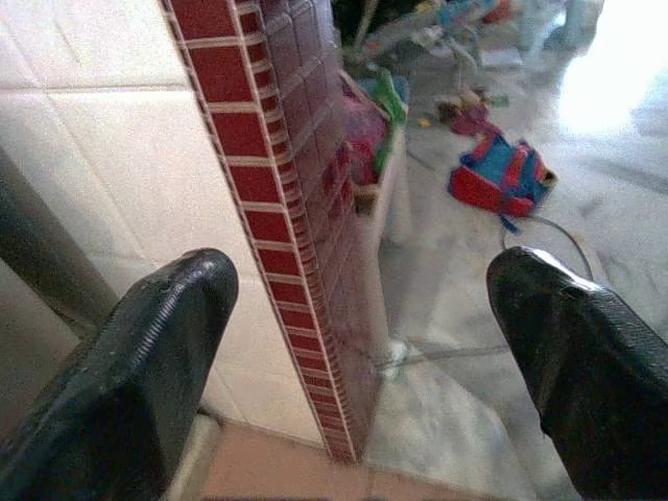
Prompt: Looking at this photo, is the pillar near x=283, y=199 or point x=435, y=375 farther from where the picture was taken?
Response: point x=435, y=375

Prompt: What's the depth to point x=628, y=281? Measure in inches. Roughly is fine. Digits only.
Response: 38

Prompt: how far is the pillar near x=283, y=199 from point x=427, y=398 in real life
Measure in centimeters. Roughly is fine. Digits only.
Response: 65

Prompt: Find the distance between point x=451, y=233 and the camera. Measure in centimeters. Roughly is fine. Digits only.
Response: 117

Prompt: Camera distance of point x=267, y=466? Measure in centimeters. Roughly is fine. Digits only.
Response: 81

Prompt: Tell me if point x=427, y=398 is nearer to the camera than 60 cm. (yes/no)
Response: No.

